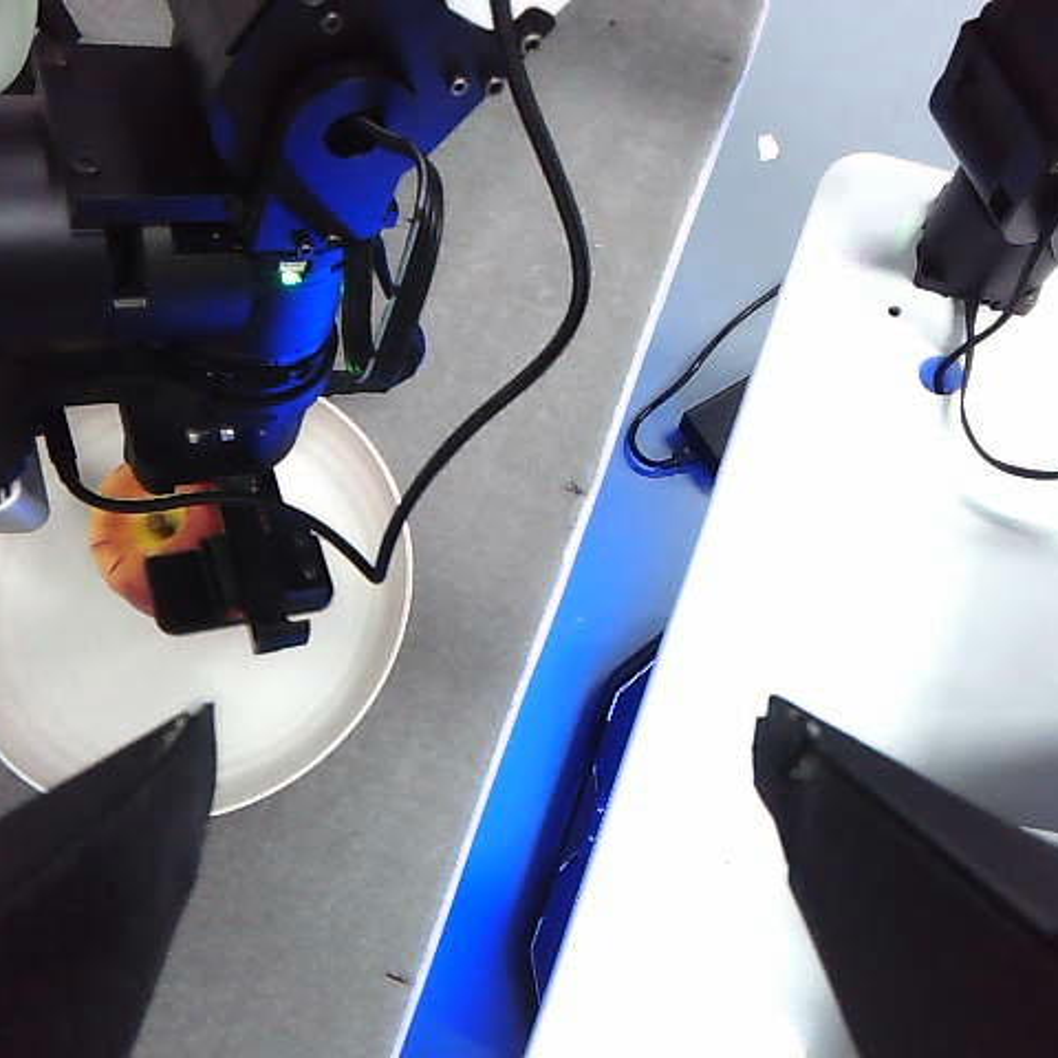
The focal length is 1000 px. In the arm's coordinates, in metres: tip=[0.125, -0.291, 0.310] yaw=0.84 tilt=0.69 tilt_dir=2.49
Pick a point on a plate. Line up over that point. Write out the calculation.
Plate: pixel (54, 684)
Going straight down, the gripper lands at: (535, 827)
Error right in the picture ≈ -0.205 m
Error up in the picture ≈ 0.061 m
Picture right, in the arm's axes = (cos(yaw), sin(yaw)) = (cos(0.84), sin(0.84)) = (0.667, 0.745)
Picture up, in the arm's axes = (-sin(yaw), cos(yaw)) = (-0.745, 0.667)
Move = error right * picture right + error up * picture up = -0.205 * (0.667, 0.745) + 0.061 * (-0.745, 0.667) = (-0.182, -0.112) m
Target = tip + move = (0.125, -0.291) + (-0.182, -0.112) = (-0.057, -0.403) m
Distance to move = sqrt((-0.182)^2 + (-0.112)^2) = 0.214 m
Lined up to begin with (within 0.02 m)? 0.214 >= 0.02, so no
